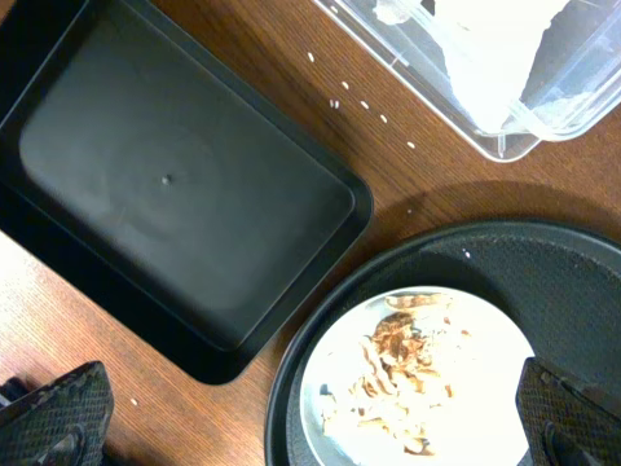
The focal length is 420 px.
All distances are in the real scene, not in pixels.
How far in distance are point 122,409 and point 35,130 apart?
23.7cm

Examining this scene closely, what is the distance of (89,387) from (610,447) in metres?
0.096

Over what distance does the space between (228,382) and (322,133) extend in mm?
197

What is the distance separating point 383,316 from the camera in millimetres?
327

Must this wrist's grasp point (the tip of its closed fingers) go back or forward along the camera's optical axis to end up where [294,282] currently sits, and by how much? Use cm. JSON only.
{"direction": "forward", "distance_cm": 24.1}

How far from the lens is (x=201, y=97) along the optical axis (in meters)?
0.318

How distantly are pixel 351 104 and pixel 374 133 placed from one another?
0.093 feet

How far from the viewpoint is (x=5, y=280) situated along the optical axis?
342 mm

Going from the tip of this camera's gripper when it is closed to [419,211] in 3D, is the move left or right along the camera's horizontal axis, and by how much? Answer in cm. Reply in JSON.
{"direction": "right", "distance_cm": 8.4}

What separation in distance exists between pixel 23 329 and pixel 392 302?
302 mm

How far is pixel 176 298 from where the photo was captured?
1.116 feet

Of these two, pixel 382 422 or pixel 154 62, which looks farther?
pixel 382 422

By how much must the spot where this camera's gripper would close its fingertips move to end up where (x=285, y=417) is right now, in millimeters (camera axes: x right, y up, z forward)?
(-21, -115, 243)

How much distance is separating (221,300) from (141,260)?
0.071 metres

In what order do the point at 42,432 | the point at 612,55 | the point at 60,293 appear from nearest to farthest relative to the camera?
1. the point at 42,432
2. the point at 612,55
3. the point at 60,293

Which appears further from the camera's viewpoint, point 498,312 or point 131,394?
point 131,394

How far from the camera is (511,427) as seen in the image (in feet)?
1.104

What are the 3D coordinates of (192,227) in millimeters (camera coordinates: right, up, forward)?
(-93, 5, 332)

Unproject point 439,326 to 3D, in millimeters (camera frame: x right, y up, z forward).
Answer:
(102, -74, 329)

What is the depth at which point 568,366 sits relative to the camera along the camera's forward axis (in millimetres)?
335

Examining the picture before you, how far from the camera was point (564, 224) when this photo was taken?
0.310m

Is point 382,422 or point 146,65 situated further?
point 382,422

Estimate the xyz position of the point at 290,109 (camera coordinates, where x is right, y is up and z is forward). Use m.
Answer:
(-0.015, 0.093, 0.318)

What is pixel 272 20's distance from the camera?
1.017 ft

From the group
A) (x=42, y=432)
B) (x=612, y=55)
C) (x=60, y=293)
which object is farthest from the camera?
(x=60, y=293)

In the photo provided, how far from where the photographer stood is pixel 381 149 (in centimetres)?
32.0

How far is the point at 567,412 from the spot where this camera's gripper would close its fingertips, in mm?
50
